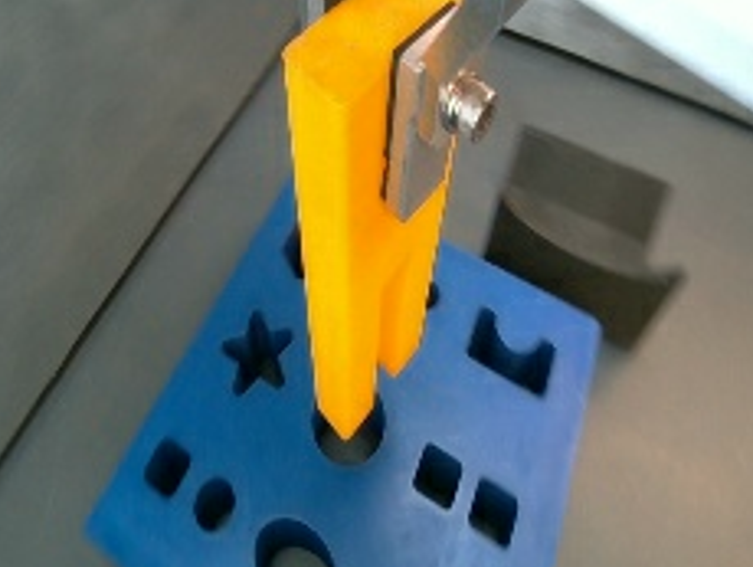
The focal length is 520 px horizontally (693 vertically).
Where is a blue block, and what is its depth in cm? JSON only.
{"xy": [446, 532], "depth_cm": 27.1}
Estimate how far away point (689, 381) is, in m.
0.359
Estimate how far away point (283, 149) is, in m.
0.465
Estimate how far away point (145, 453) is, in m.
0.292
